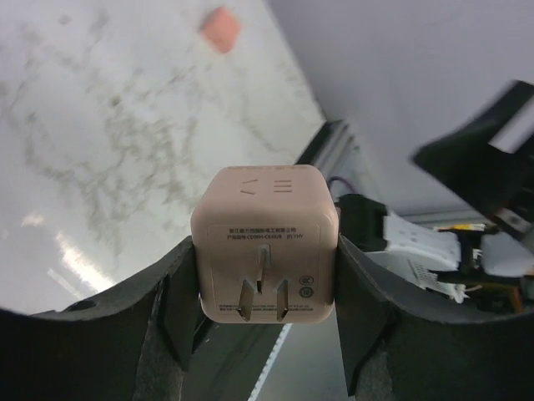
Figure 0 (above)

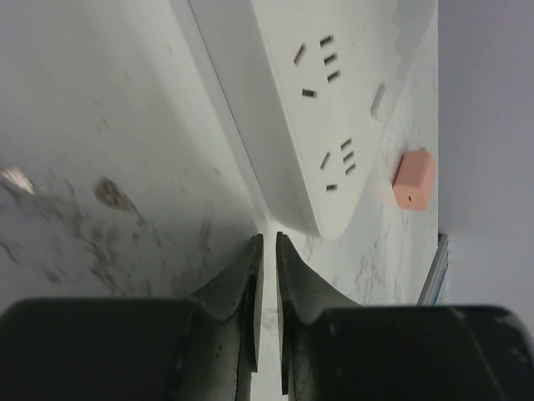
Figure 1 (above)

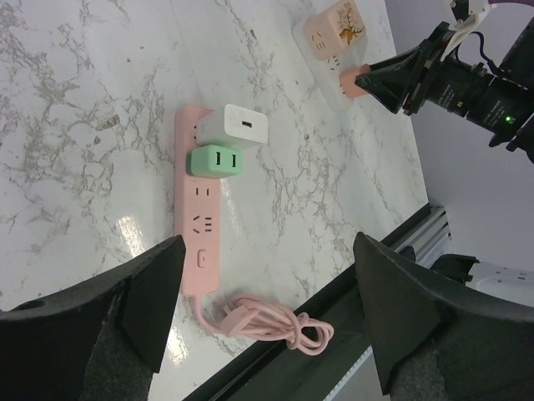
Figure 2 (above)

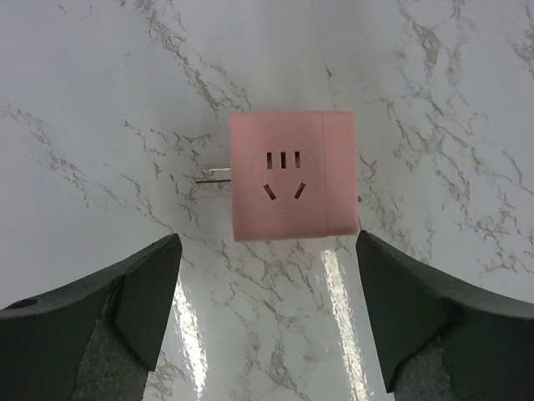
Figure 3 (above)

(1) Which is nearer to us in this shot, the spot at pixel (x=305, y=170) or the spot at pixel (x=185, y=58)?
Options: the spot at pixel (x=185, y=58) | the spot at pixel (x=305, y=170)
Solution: the spot at pixel (x=305, y=170)
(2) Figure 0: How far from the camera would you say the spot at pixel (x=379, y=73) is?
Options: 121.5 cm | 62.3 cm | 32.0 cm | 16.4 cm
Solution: 62.3 cm
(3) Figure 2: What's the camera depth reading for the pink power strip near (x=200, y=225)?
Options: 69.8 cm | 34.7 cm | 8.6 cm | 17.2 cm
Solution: 34.7 cm
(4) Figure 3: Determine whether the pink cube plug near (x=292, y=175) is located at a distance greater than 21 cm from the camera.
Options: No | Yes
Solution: No
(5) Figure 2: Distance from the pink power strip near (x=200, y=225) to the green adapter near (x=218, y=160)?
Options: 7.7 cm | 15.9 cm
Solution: 7.7 cm
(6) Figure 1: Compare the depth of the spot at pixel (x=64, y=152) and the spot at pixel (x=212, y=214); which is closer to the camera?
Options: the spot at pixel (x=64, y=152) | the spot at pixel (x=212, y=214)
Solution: the spot at pixel (x=64, y=152)
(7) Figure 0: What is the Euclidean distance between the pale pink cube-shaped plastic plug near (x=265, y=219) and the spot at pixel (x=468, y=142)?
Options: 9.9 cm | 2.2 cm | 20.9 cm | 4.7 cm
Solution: 20.9 cm
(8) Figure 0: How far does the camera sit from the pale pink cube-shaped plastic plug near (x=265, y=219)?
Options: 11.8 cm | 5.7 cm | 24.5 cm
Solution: 11.8 cm
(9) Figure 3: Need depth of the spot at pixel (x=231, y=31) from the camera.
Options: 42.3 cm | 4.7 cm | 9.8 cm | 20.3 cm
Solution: 20.3 cm
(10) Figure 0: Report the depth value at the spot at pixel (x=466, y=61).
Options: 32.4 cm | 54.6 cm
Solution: 54.6 cm
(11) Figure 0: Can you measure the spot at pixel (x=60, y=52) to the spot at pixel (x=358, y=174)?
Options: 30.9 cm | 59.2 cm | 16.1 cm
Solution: 59.2 cm
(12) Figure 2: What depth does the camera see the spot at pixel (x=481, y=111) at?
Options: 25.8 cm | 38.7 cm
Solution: 38.7 cm
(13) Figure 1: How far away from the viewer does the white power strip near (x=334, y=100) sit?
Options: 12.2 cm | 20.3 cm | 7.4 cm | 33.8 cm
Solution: 12.2 cm
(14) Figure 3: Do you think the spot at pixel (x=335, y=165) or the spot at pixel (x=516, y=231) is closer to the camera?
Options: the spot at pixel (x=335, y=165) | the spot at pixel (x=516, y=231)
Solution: the spot at pixel (x=335, y=165)
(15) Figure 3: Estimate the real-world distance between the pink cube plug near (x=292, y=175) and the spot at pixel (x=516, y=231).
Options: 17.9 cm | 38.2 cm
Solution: 17.9 cm
